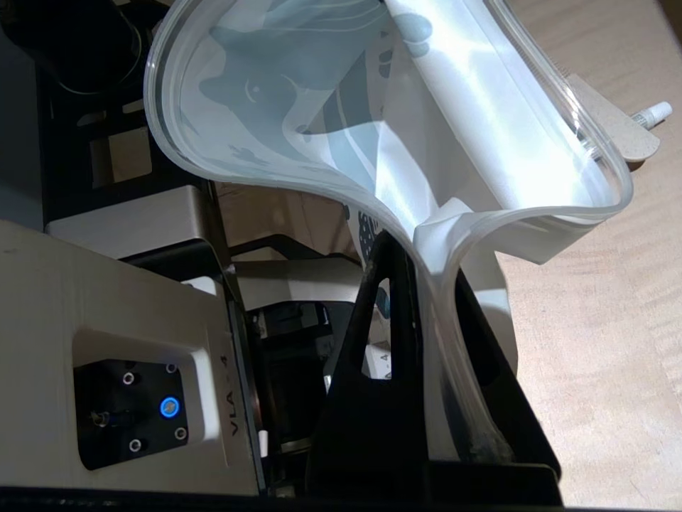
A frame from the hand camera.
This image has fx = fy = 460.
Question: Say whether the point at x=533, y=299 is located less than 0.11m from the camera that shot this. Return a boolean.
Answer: false

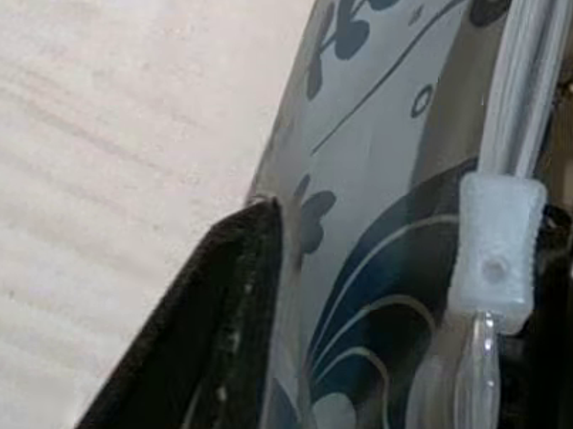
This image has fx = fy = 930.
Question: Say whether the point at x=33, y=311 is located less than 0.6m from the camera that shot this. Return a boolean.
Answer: true

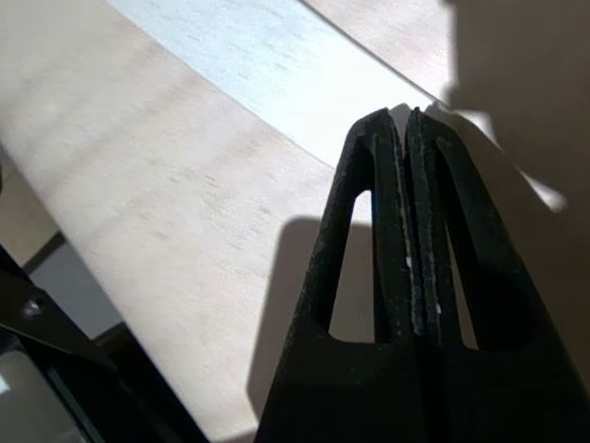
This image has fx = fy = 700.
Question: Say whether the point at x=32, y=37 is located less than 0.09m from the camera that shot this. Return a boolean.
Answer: false

